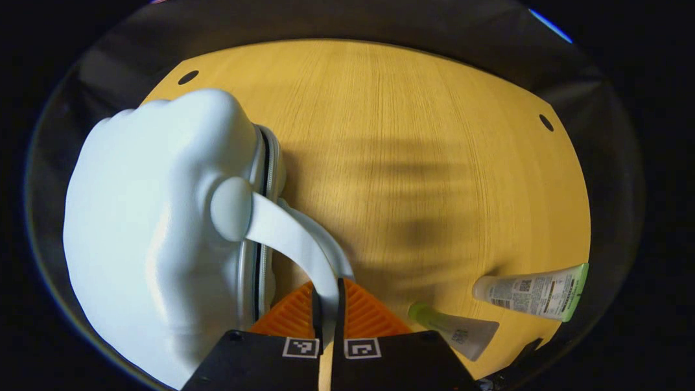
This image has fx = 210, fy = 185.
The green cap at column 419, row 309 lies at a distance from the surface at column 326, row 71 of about 0.41 m.
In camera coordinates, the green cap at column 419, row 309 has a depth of 0.17 m.
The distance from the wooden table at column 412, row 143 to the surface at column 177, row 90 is 0.51 m.
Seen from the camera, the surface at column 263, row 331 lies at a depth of 0.07 m.
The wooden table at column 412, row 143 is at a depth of 0.25 m.
